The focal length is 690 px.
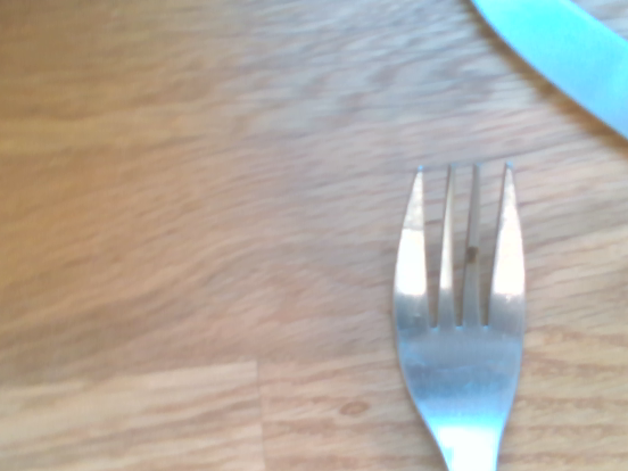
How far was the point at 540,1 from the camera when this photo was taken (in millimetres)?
198

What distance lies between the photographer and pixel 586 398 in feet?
0.582

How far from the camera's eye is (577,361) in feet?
0.586

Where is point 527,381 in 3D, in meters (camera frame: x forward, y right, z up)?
(0.178, 0.055, -0.037)

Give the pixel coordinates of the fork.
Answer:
(461, 368)

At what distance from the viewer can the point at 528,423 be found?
17.7 centimetres

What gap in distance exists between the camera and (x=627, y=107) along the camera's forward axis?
0.192 meters

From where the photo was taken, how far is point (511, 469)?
0.175 metres

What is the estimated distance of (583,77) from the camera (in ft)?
0.638

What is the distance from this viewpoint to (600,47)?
19.5cm

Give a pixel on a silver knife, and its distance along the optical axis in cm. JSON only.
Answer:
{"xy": [587, 49], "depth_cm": 19.5}

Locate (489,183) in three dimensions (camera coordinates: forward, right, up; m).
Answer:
(0.189, 0.048, 0.014)
